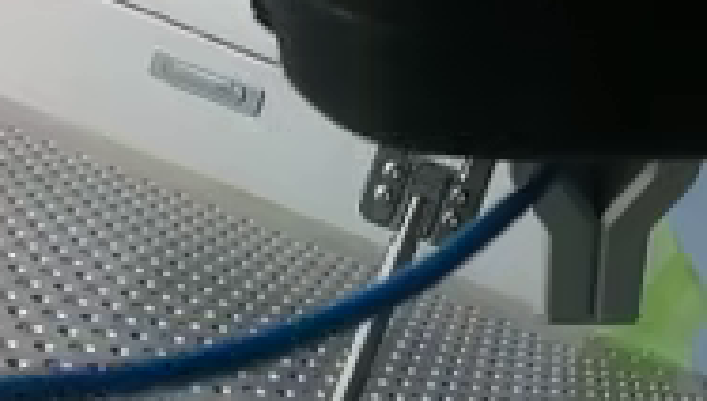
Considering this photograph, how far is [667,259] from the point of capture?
72.2cm

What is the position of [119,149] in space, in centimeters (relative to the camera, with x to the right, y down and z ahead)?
(-14.2, -3.1, 73.2)

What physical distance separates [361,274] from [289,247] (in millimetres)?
42

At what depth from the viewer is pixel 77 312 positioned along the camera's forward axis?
46.2 cm

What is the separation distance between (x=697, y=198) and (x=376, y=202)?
841 millimetres

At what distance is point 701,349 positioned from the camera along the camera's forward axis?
91.4 centimetres

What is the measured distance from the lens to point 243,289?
55.8 cm

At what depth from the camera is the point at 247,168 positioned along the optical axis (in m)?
1.20

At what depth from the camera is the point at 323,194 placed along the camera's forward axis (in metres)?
1.19

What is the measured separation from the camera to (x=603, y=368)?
64.4 cm

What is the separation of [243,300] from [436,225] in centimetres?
24.1

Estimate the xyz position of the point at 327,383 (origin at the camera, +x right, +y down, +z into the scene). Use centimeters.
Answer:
(-1.1, 7.5, 47.4)

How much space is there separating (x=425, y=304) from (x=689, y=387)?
172 millimetres

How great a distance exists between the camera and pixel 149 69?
1213 millimetres

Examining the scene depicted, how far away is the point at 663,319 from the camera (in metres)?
0.73

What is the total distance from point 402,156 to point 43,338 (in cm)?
18.1

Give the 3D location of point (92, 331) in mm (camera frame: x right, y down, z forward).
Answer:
(-98, 50, 451)
